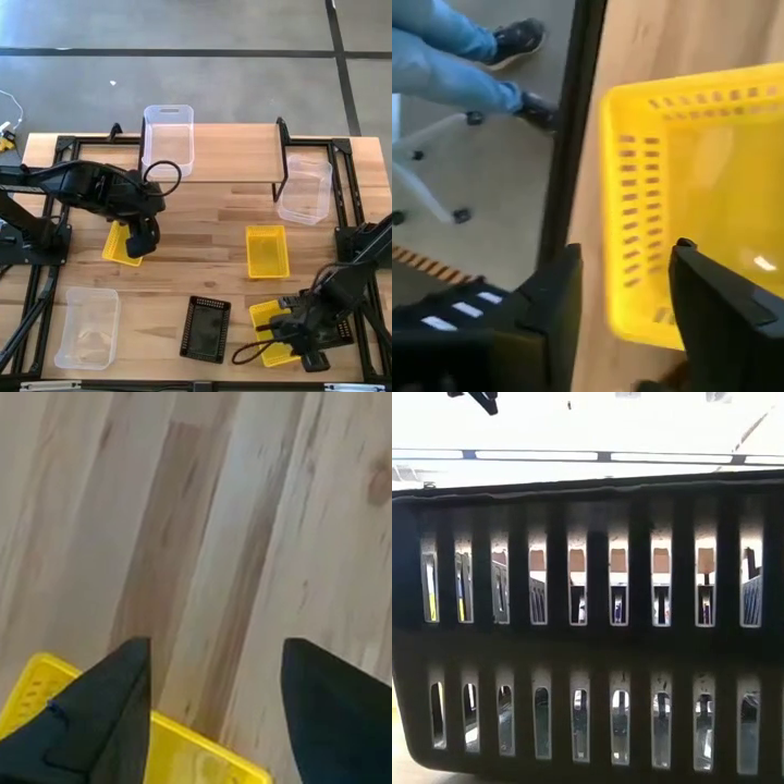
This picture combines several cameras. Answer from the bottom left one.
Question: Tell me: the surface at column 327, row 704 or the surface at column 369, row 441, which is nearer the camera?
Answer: The surface at column 327, row 704 sits closer.

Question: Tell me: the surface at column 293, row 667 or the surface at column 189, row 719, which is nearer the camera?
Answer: The surface at column 293, row 667 sits closer.

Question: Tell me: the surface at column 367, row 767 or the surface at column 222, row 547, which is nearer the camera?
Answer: The surface at column 367, row 767 sits closer.

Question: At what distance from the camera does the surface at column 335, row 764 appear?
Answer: I'd say 82 mm.

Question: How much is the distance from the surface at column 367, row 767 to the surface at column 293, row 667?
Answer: It's about 27 mm.

